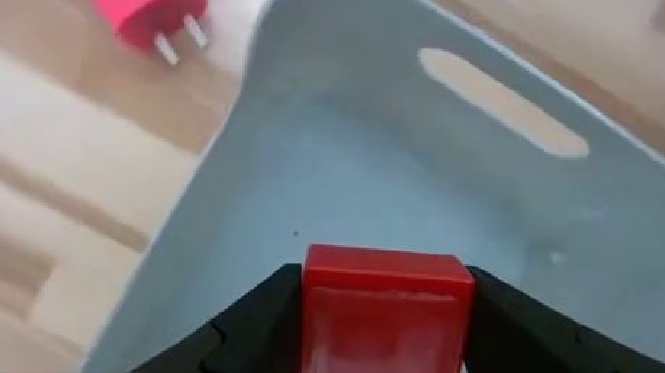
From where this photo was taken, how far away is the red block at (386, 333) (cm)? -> Approximately 8.9 centimeters
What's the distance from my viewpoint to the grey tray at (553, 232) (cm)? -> Approximately 18.9 centimeters
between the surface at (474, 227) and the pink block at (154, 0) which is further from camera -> The surface at (474, 227)
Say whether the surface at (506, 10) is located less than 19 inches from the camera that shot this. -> Yes
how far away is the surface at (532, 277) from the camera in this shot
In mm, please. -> Approximately 194 millimeters
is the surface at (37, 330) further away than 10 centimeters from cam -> Yes
